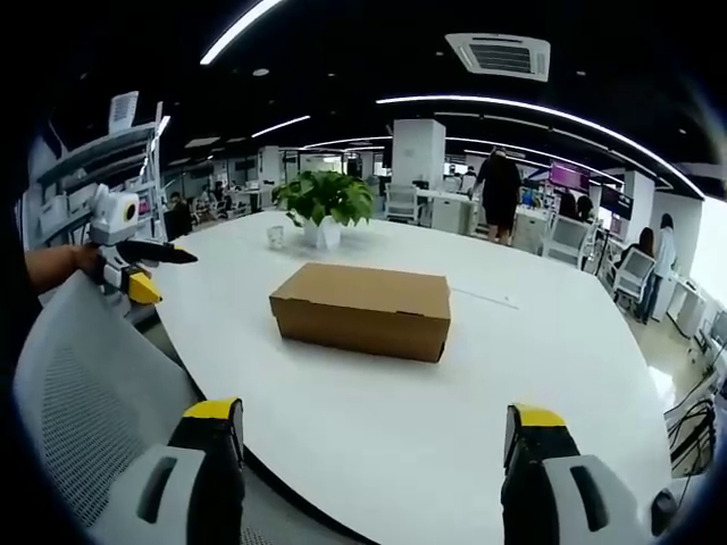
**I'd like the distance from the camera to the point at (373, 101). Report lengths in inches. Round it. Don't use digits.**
One hundred forty-seven inches.

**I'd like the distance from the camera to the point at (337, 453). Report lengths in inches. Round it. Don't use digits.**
Nine inches.

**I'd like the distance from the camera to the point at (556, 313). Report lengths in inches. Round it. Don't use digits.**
Twenty inches.

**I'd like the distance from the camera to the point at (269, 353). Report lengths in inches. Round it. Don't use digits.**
Fifteen inches.

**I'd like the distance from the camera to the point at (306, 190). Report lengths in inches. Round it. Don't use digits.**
Twenty-seven inches.

